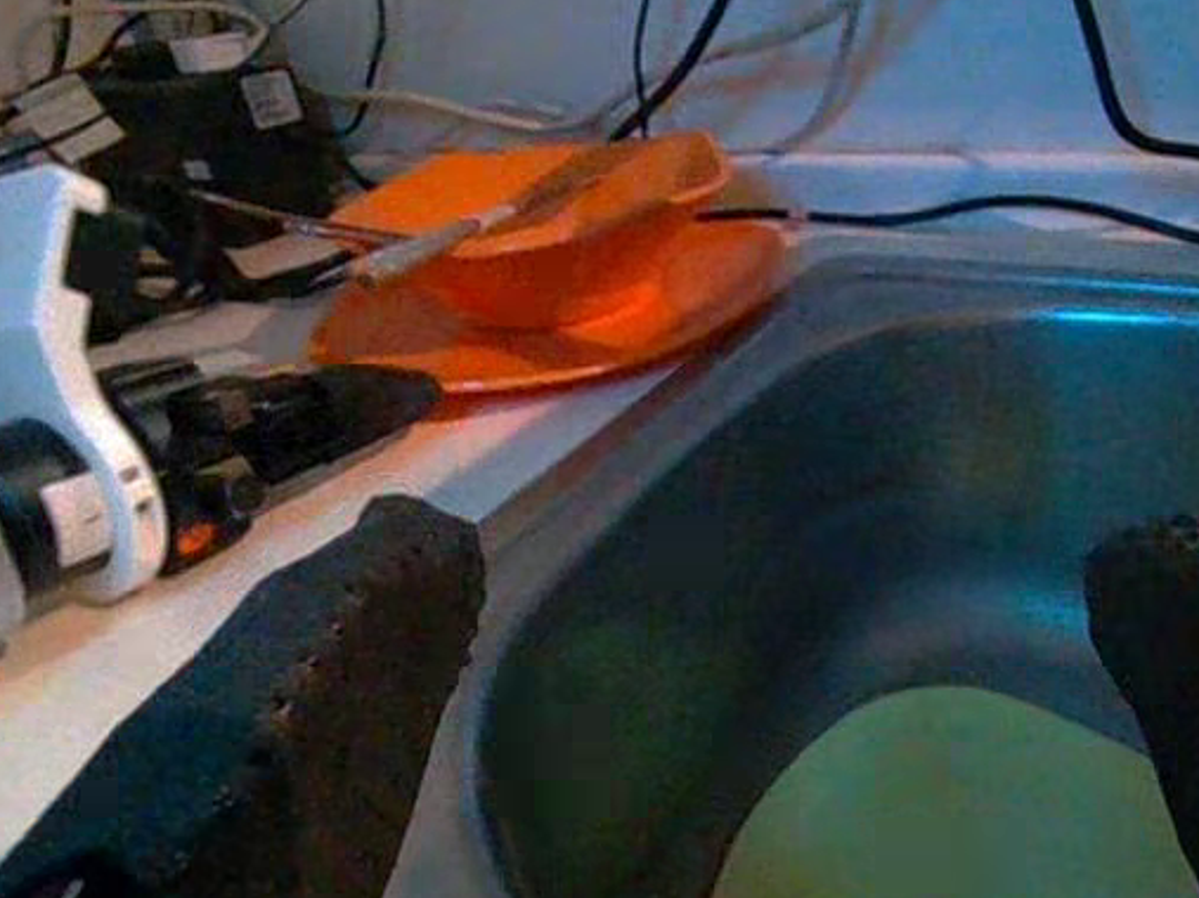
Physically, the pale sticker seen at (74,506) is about 0.9 inches in length.
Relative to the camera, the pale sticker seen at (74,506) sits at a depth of 9.8 inches.
